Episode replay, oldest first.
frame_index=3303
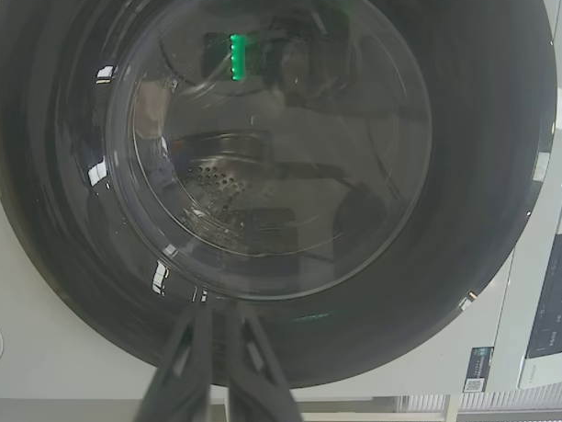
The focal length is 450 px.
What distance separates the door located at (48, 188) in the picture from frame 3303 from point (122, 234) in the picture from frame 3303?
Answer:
A string stretched from the door located at (48, 188) in the picture from frame 3303 to point (122, 234) in the picture from frame 3303 would measure 3.2 in.
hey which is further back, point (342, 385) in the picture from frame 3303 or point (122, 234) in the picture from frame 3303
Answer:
Comparing point (122, 234) in the picture from frame 3303 and point (342, 385) in the picture from frame 3303, the more distant object is point (342, 385) in the picture from frame 3303.
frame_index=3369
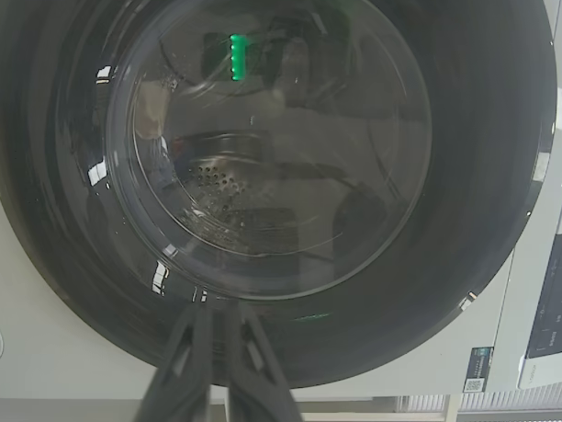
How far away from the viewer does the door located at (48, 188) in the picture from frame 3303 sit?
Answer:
The distance from the camera to the door located at (48, 188) in the picture from frame 3303 is 15.4 in.
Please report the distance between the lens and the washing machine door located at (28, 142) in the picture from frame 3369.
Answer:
The estimated depth of the washing machine door located at (28, 142) in the picture from frame 3369 from the camera is 14.9 in.
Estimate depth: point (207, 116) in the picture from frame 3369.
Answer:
Seen from the camera, point (207, 116) in the picture from frame 3369 lies at a depth of 16.5 in.
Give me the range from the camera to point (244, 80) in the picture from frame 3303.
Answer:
The camera sees point (244, 80) in the picture from frame 3303 at a depth of 16.1 in.
